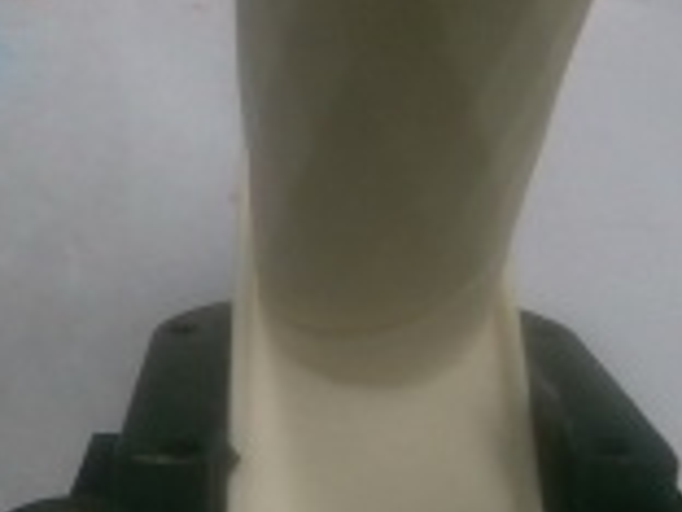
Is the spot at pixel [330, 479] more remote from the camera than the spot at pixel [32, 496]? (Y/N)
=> N
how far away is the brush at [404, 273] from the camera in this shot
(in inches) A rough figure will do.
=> About 3 inches.
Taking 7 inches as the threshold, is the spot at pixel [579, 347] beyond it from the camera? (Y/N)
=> N
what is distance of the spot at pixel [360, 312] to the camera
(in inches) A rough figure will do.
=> I'd estimate 4 inches.
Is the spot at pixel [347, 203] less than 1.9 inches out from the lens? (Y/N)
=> N
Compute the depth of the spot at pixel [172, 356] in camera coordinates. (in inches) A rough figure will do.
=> That's 4 inches.
